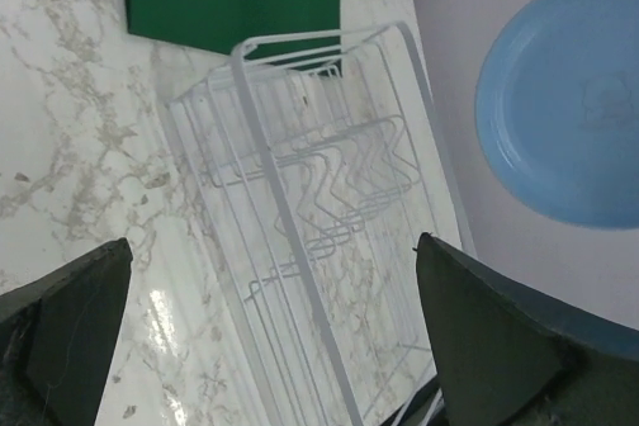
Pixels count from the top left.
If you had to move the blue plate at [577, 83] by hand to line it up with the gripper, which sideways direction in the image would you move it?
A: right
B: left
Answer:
B
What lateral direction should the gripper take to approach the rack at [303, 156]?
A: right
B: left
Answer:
A
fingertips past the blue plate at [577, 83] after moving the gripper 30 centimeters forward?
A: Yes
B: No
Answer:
A
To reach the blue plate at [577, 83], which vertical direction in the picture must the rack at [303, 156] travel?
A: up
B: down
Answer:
A
